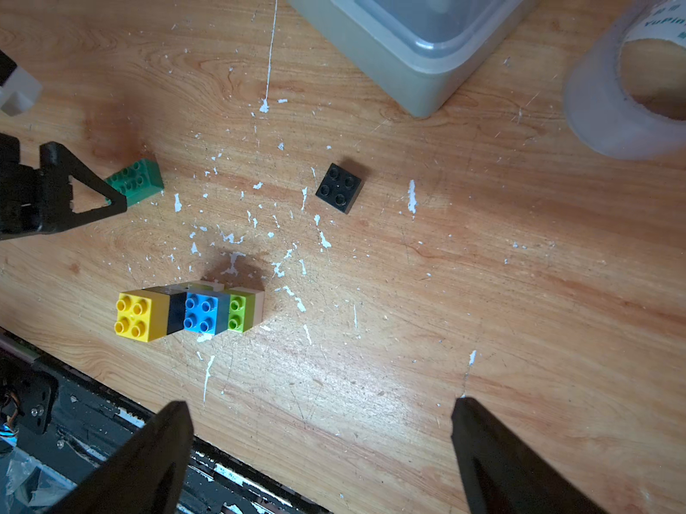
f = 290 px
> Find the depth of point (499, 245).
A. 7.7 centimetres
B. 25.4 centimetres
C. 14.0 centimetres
B. 25.4 centimetres
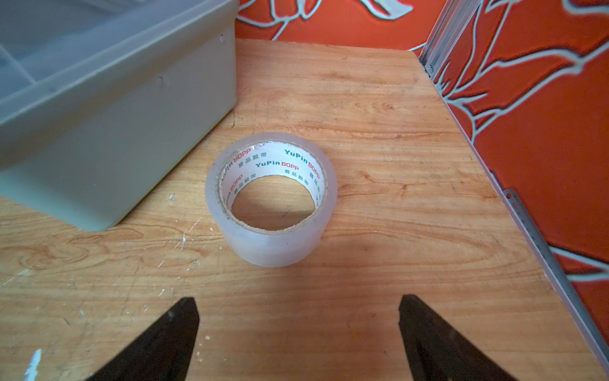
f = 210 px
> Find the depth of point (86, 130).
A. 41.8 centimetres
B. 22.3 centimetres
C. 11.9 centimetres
C. 11.9 centimetres
